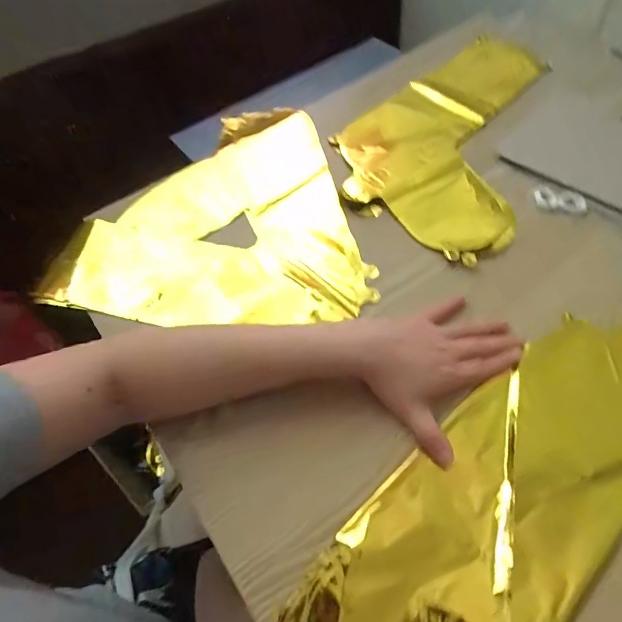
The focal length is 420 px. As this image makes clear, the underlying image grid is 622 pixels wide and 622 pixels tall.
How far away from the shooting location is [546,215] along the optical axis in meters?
0.449

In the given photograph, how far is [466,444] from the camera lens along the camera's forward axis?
0.328 metres

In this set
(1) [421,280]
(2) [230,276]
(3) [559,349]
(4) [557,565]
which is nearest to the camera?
(4) [557,565]

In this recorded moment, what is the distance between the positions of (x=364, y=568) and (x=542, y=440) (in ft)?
0.550

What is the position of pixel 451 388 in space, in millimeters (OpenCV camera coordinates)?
(118, 64, 344)

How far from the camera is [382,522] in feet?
1.022

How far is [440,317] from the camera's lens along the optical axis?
0.378m

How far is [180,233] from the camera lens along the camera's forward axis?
0.472m

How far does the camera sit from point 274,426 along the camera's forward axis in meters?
0.343

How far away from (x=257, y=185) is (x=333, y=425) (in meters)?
0.353

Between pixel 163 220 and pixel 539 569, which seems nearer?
pixel 539 569

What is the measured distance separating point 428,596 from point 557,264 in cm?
32.9

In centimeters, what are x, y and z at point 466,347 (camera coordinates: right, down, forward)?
(13.7, 3.2, 36.0)

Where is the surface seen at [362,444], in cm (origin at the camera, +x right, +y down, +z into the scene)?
(4.2, 10.7, 33.8)

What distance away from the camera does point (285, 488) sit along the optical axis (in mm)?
329

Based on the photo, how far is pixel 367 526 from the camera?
310 millimetres

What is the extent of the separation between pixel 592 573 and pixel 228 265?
1.350ft

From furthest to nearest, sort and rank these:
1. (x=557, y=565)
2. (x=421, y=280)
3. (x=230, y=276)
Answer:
(x=230, y=276) → (x=421, y=280) → (x=557, y=565)

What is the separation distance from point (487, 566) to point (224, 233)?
1.284 ft

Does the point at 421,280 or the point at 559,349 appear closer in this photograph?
the point at 559,349

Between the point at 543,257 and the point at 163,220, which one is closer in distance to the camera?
the point at 543,257

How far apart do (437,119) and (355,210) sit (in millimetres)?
189

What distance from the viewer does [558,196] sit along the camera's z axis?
454 millimetres
